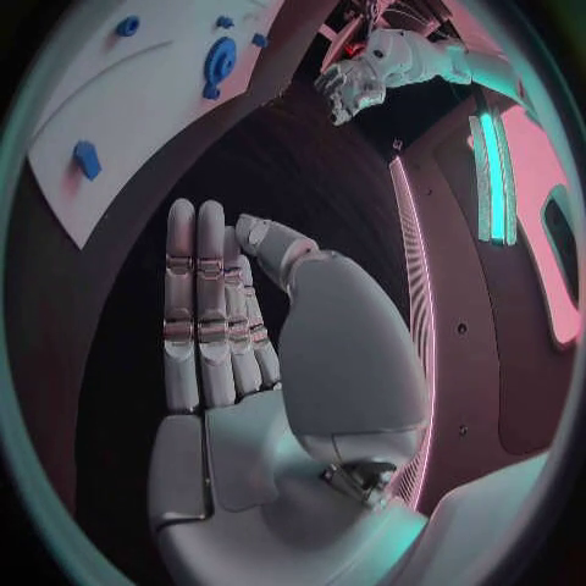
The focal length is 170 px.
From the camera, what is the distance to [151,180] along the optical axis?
165 mm
